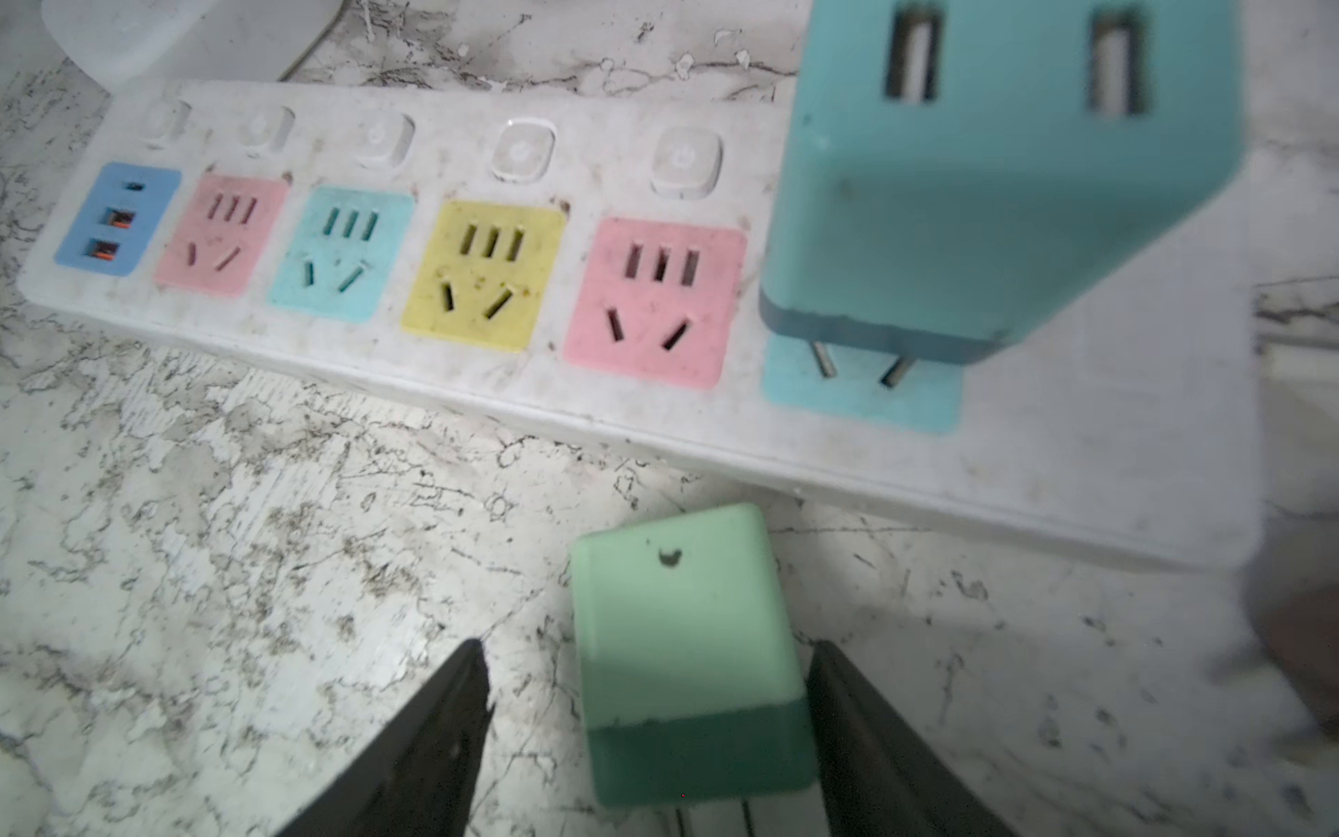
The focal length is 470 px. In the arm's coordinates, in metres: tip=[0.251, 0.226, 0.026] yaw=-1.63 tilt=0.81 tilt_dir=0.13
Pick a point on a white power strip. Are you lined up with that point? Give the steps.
White power strip: pixel (1088, 449)
Spot straight below the gripper: (655, 673)
Gap right in the image ≈ 0.076 m
Gap up in the image ≈ 0.038 m
Image right, in the arm's axes = (cos(yaw), sin(yaw)) = (cos(-1.63), sin(-1.63)) = (-0.059, -0.998)
Image up, in the arm's axes = (-sin(yaw), cos(yaw)) = (0.998, -0.059)
Move = gap right * image right + gap up * image up = 0.076 * (-0.059, -0.998) + 0.038 * (0.998, -0.059) = (0.033, -0.078) m
Target = tip + move = (0.251, 0.226) + (0.033, -0.078) = (0.284, 0.148) m
Length of the move = sqrt(0.033^2 + (-0.078)^2) = 0.085 m
Lined up (within 0.02 m)? 0.085 >= 0.02, so no
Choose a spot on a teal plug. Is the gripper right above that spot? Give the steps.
Teal plug: pixel (1001, 181)
Spot straight below the gripper: (655, 673)
Gap right in the image ≈ 0.046 m
Gap up in the image ≈ 0.053 m
Image right, in the arm's axes = (cos(yaw), sin(yaw)) = (cos(-1.63), sin(-1.63)) = (-0.059, -0.998)
Image up, in the arm's axes = (-sin(yaw), cos(yaw)) = (0.998, -0.059)
Move = gap right * image right + gap up * image up = 0.046 * (-0.059, -0.998) + 0.053 * (0.998, -0.059) = (0.050, -0.049) m
Target = tip + move = (0.251, 0.226) + (0.050, -0.049) = (0.301, 0.177) m
Length of the move = sqrt(0.050^2 + (-0.049)^2) = 0.070 m
Lined up (within 0.02 m)? 0.070 >= 0.02, so no
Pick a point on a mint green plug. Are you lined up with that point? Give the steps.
Mint green plug: pixel (688, 623)
Spot straight below the gripper: (655, 673)
Gap right in the image ≈ 0.008 m
Gap up in the image ≈ 0.011 m
Image right, in the arm's axes = (cos(yaw), sin(yaw)) = (cos(-1.63), sin(-1.63)) = (-0.059, -0.998)
Image up, in the arm's axes = (-sin(yaw), cos(yaw)) = (0.998, -0.059)
Move = gap right * image right + gap up * image up = 0.008 * (-0.059, -0.998) + 0.011 * (0.998, -0.059) = (0.011, -0.009) m
Target = tip + move = (0.251, 0.226) + (0.011, -0.009) = (0.262, 0.217) m
Length of the move = sqrt(0.011^2 + (-0.009)^2) = 0.014 m
Lined up (within 0.02 m)? 0.014 < 0.02, so yes
